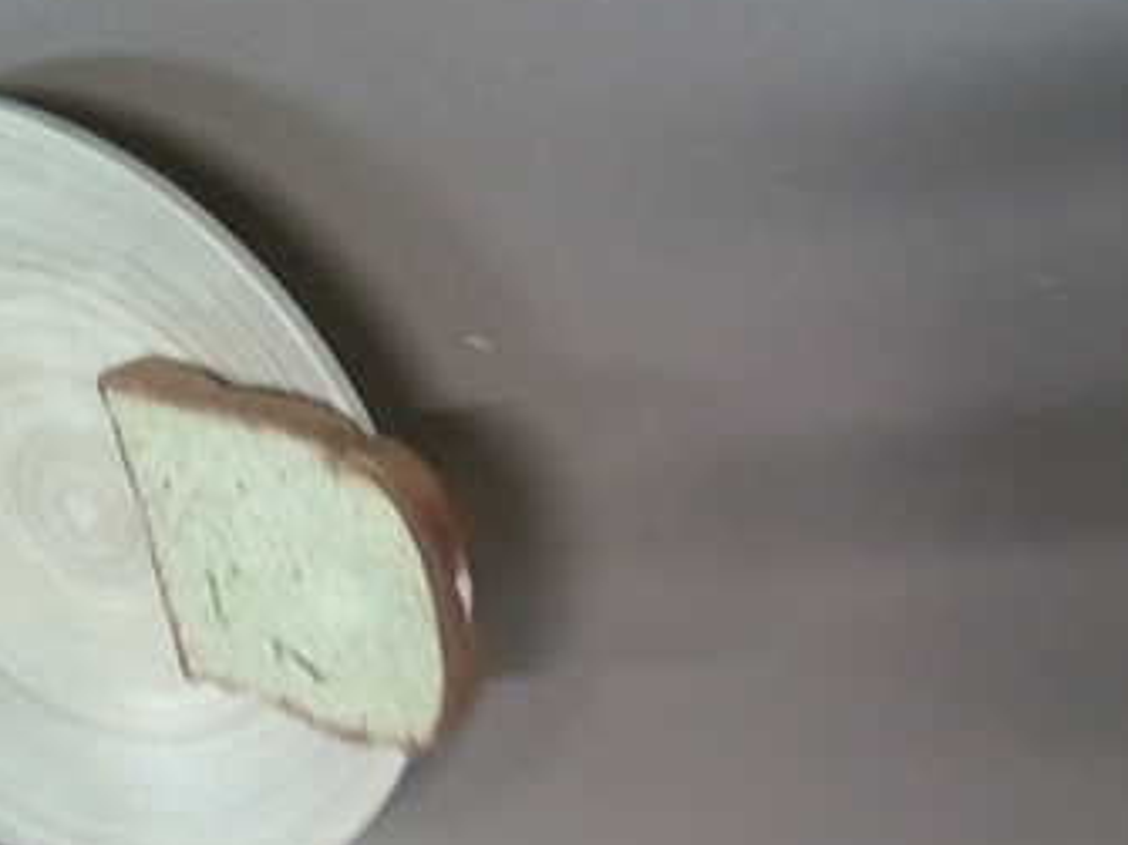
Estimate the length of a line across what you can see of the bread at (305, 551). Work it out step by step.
Real size: about 11.5 cm
Edges: (259, 392), (360, 738)
Size in pixels = sqrt((360 - 259)^2 + (738 - 392)^2) = 360 px
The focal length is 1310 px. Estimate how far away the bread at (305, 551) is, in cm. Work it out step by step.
Depth = focal length * real size / size in pixels = 1310 * 11.5 / 360 = 41.8 cm
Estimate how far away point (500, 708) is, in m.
0.480
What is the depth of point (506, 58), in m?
0.369
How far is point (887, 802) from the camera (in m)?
0.453
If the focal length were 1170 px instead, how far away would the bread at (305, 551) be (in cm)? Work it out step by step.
Depth = focal length * real size / size in pixels = 1170 * 11.5 / 360 = 37.4 cm
